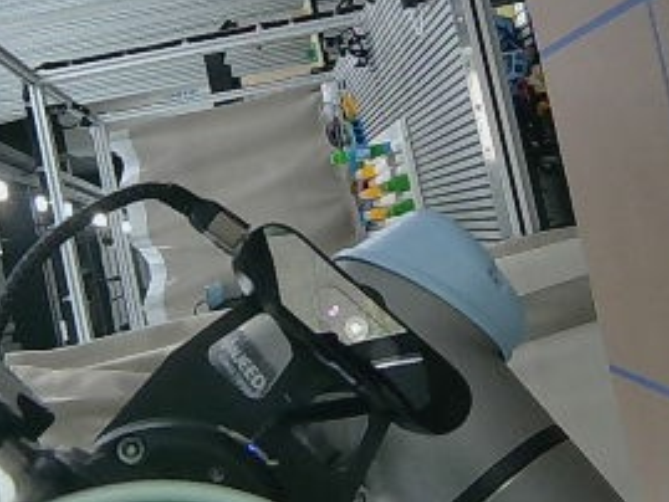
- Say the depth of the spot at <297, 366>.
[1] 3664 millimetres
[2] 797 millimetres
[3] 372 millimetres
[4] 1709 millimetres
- 3
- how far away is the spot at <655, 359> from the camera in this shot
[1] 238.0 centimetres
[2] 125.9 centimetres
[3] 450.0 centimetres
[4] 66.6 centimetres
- 2
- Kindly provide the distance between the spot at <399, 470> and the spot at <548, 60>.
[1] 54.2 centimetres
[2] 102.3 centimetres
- 2
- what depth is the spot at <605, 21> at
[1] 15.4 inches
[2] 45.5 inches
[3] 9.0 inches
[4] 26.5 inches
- 2
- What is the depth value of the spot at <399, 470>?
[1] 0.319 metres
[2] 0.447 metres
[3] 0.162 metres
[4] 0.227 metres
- 2
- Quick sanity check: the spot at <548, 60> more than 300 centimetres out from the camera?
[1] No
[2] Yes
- 1
